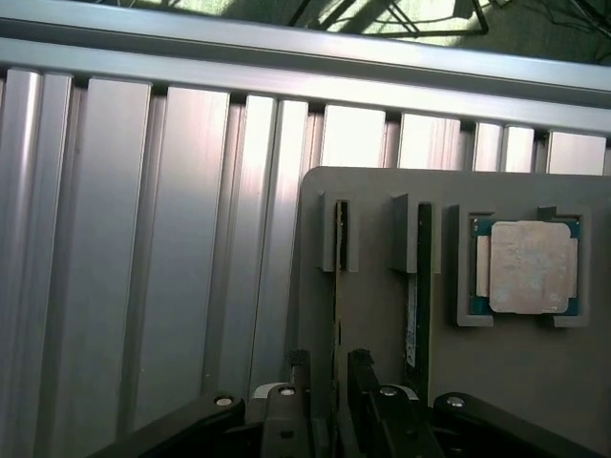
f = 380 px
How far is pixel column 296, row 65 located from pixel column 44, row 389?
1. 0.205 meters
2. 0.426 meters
1
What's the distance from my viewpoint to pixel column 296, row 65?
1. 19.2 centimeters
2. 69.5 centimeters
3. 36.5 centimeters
1
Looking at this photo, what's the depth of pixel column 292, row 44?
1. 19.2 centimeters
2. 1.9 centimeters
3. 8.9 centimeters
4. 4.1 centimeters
1
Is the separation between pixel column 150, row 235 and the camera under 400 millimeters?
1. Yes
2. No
1
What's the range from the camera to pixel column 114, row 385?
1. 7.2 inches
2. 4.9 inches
1
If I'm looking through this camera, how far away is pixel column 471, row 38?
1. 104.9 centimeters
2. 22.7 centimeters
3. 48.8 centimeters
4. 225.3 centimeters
1
